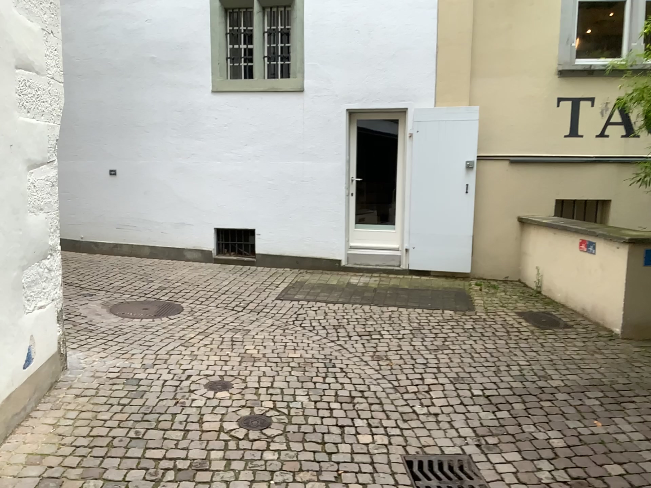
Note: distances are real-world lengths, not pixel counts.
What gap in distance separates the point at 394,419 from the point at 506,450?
684 millimetres

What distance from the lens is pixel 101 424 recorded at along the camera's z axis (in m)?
3.15

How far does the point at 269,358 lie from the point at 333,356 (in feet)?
1.74

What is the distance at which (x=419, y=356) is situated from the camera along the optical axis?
455 cm

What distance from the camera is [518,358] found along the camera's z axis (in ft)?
14.7

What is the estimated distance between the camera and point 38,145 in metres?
3.36

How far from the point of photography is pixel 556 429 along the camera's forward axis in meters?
3.30

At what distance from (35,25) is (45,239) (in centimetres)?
133

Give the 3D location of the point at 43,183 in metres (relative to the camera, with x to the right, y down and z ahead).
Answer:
(-1.75, -0.39, 3.43)

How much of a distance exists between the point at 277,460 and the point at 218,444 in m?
0.36

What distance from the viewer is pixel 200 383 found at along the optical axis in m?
3.80

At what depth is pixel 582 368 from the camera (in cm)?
425

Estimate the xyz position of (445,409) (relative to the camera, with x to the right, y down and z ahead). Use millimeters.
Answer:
(823, 1088, 3574)

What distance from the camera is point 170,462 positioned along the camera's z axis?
280cm

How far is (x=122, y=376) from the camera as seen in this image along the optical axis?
3852 millimetres

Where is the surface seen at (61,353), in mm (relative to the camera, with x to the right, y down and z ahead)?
(-1857, 782, 3887)
